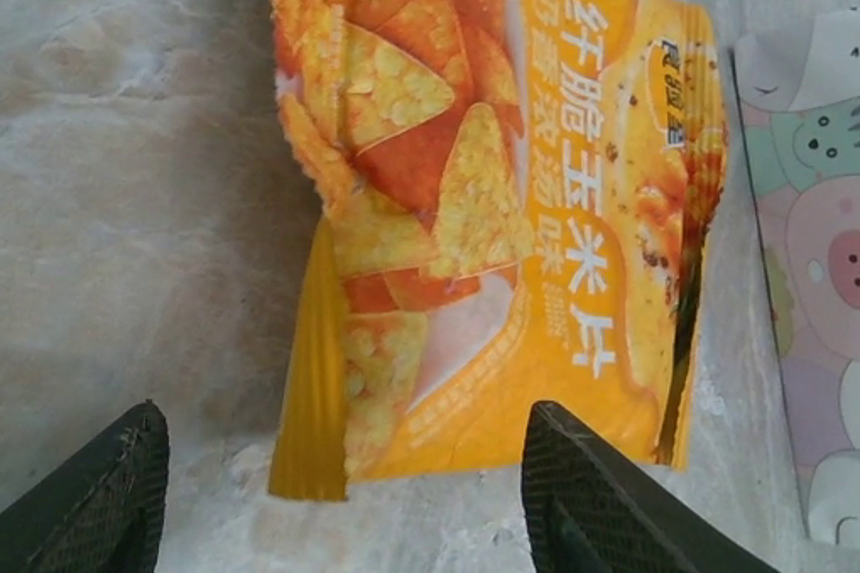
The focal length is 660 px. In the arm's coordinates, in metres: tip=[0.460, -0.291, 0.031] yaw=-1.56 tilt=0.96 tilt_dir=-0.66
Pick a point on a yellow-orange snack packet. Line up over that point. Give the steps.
Yellow-orange snack packet: at (500, 114)
Spot straight below the gripper: (333, 437)
Error right in the picture ≈ 0.035 m
Error up in the picture ≈ 0.056 m
Picture right, in the arm's axes = (cos(yaw), sin(yaw)) = (cos(-1.56), sin(-1.56)) = (0.011, -1.000)
Picture up, in the arm's axes = (-sin(yaw), cos(yaw)) = (1.000, 0.011)
Move = error right * picture right + error up * picture up = 0.035 * (0.011, -1.000) + 0.056 * (1.000, 0.011) = (0.056, -0.034) m
New position = tip + move = (0.460, -0.291) + (0.056, -0.034) = (0.516, -0.325) m
Distance to move = sqrt(0.056^2 + (-0.034)^2) = 0.066 m
Lined up to begin with (within 0.02 m)? 0.066 >= 0.02, so no
